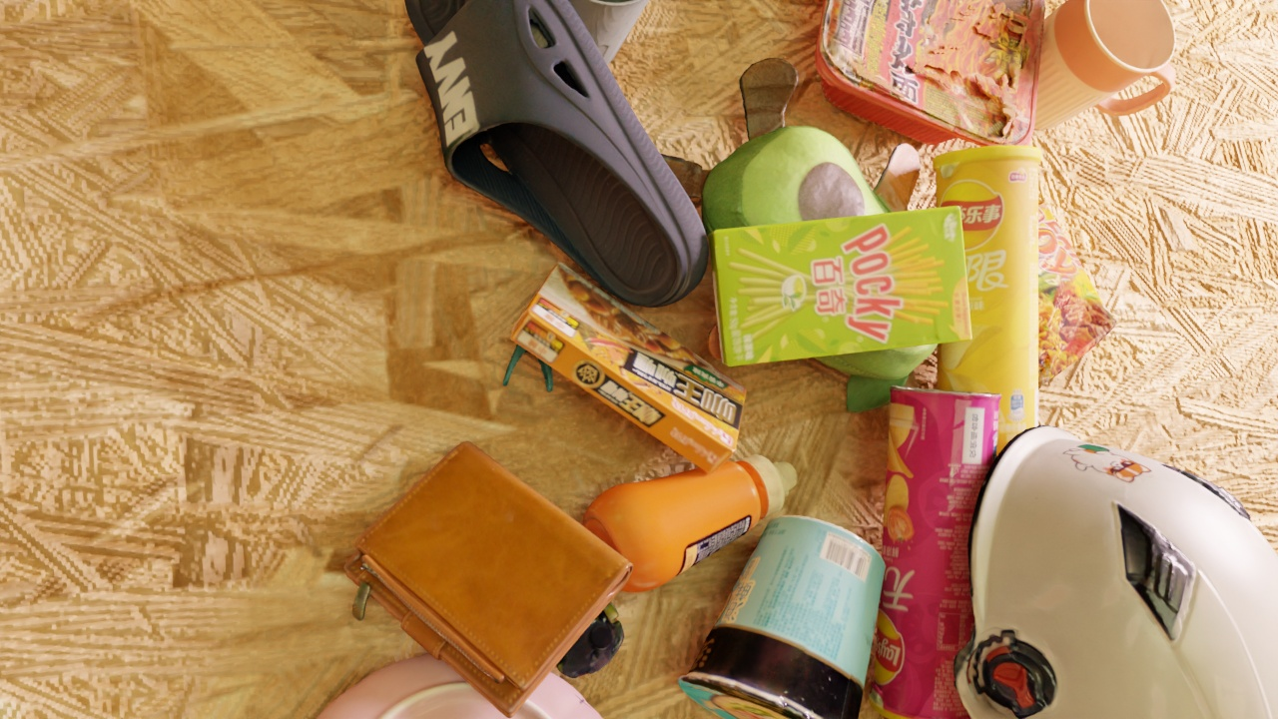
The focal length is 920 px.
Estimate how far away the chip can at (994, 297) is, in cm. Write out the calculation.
Opposite edges: (998, 146), (998, 448)
Actual size across the view ~ 21.3 cm
Size in pixels = 448 - 146 = 302 px
Distance = focal length * actual size / size in pixels = 920 * 21.3 / 302 = 64.9 cm
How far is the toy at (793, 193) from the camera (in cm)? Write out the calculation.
Opposite edges: (742, 98), (934, 349)
Actual size across the view ~ 21.7 cm
Size in pixels = sqrt((934 - 742)**2 + (349 - 98)**2) = 316 px
Distance = focal length * actual size / size in pixels = 920 * 21.7 / 316 = 63.2 cm
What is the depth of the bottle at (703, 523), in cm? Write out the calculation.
Opposite edges: (623, 590), (796, 484)
Actual size across the view ~ 12.9 cm
Size in pixels = sqrt((796 - 623)**2 + (590 - 484)**2) = 203 px
Distance = focal length * actual size / size in pixels = 920 * 12.9 / 203 = 58.5 cm
